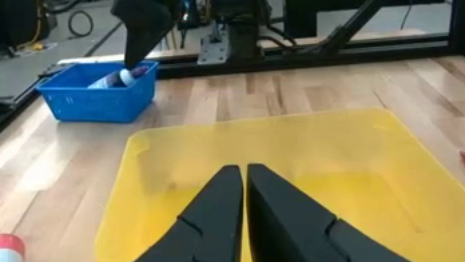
Q: After a vertical flip (top swapped with bottom), which half of the image would the part of the yellow tray at pixel column 349, row 154 be in, left or right?
A. right
B. left
A: A.
Q: If an object sitting exactly at the photo's centre swapped places with the yellow tray at pixel column 349, row 154, which way would the yellow tray at pixel column 349, row 154 move, right or left?
A. left
B. right
A: A.
